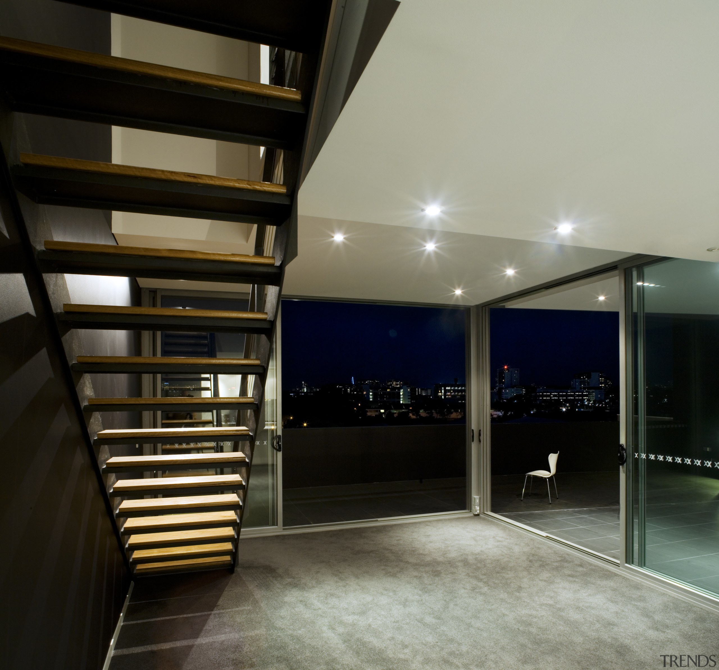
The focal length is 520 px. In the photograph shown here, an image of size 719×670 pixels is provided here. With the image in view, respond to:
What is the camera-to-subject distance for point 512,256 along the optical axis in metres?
4.26

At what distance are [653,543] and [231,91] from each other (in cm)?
430

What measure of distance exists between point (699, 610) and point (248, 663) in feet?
9.64

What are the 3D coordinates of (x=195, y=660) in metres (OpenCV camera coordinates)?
(-0.92, 1.83, 2.96)

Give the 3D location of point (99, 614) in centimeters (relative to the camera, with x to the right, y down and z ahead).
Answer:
(-135, 144, 271)

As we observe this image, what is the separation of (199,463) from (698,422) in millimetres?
3351

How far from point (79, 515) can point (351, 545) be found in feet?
10.4

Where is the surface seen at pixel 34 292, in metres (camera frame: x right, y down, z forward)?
(-1.08, -0.14, 1.74)

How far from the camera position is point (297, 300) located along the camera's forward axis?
21.4 ft

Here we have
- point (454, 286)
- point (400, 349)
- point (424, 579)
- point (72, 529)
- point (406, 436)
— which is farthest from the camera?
point (400, 349)

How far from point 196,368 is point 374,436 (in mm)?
6347

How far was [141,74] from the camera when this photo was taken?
1284 mm

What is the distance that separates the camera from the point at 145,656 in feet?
9.86

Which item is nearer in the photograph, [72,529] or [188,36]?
[72,529]

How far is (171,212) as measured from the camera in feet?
5.66

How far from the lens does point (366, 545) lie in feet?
16.6

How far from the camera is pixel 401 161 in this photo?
216 cm

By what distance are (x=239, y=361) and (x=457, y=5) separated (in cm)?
149

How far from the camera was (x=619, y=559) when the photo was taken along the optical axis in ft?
14.4

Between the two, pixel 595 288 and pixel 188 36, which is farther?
pixel 595 288

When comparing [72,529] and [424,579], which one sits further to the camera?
[424,579]

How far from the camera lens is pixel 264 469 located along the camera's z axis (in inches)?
222

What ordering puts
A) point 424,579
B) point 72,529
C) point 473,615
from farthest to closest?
point 424,579 → point 473,615 → point 72,529
